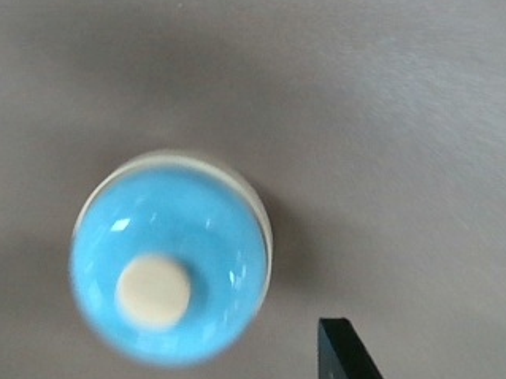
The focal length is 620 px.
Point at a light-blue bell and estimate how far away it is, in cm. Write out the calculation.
Pixel: (172, 243)
Edge pixels: (137, 359), (204, 158)
Size in the image = √((204 - 137)² + (359 - 158)²) = 212 px
True size ≈ 6.3 cm
Distance from the camera = focal length · true size / size in the image = 620 · 6.3 / 212 = 18.4 cm
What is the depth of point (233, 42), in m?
0.193
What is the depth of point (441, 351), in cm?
19.2
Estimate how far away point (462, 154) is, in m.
0.186
